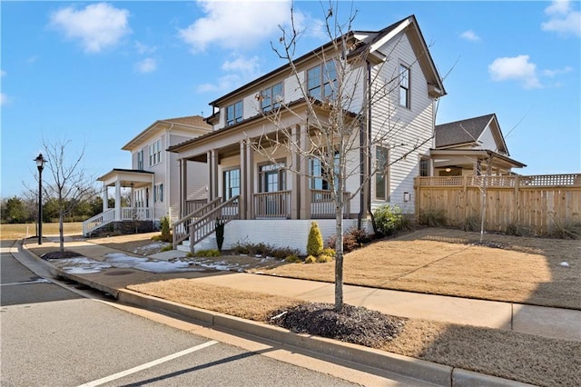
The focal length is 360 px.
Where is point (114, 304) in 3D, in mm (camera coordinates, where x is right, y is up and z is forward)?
(-3438, -2177, 7012)

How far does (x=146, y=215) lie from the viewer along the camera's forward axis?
2712cm

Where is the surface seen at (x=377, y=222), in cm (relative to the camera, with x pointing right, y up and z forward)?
(317, -105, 1312)

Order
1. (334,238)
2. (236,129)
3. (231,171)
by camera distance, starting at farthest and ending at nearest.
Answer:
(231,171), (236,129), (334,238)

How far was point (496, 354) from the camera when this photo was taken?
3.76 meters

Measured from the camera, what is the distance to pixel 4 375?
382 centimetres

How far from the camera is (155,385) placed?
357 cm

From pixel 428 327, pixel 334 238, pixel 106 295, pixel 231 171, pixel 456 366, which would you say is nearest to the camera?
pixel 456 366

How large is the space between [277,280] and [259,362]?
4232mm

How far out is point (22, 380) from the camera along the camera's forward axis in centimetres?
372

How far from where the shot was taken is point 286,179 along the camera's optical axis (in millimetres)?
15852

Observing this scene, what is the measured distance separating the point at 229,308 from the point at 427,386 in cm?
329

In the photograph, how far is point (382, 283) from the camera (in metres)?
7.50

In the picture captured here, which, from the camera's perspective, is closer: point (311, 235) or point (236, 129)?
point (311, 235)

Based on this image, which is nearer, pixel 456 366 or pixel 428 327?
pixel 456 366

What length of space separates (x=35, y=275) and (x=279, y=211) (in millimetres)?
7638

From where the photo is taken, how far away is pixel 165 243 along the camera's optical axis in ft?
54.9

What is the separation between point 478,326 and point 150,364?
4113 millimetres

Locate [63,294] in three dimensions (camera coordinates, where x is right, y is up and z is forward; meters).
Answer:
(-4.99, -2.22, 7.87)

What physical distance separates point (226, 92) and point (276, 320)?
16.3 m

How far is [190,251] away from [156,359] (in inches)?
368

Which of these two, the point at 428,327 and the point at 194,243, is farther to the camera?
the point at 194,243

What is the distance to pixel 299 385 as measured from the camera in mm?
3537
